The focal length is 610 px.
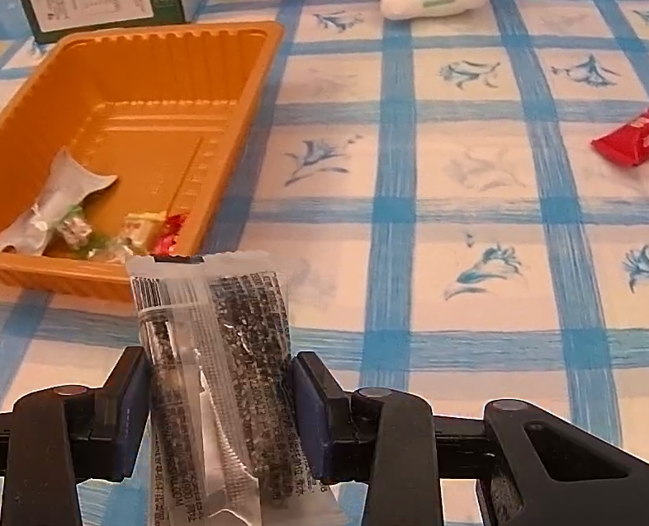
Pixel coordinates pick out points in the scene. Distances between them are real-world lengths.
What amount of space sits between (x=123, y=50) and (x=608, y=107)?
1.381ft

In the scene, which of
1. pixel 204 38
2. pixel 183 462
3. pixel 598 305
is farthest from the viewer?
pixel 204 38

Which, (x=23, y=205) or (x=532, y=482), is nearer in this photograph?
(x=532, y=482)

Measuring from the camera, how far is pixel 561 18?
22.33 inches

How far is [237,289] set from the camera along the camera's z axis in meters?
0.148

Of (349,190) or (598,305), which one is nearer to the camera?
(598,305)

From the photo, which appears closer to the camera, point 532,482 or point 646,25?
point 532,482

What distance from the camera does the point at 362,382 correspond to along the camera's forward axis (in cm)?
33.4

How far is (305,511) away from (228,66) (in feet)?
1.423

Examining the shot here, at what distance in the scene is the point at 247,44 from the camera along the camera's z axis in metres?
0.483

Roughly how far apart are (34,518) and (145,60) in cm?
50.7

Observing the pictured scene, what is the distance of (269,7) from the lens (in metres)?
0.649

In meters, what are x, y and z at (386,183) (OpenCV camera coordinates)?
(0.045, -0.056, 0.437)

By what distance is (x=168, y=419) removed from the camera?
12.9 centimetres

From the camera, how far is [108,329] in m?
0.372

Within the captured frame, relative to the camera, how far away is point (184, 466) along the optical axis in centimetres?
12.6

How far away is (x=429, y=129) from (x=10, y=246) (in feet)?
1.067

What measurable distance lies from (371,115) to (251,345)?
0.377 meters

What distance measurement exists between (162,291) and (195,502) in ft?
0.165

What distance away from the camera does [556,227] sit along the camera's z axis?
15.39 inches

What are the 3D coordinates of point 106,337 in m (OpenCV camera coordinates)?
(-0.134, 0.048, 0.367)

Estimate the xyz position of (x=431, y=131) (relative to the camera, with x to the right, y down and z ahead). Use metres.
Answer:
(0.084, -0.100, 0.469)

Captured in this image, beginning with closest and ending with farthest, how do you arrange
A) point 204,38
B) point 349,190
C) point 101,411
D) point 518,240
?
point 101,411
point 518,240
point 349,190
point 204,38
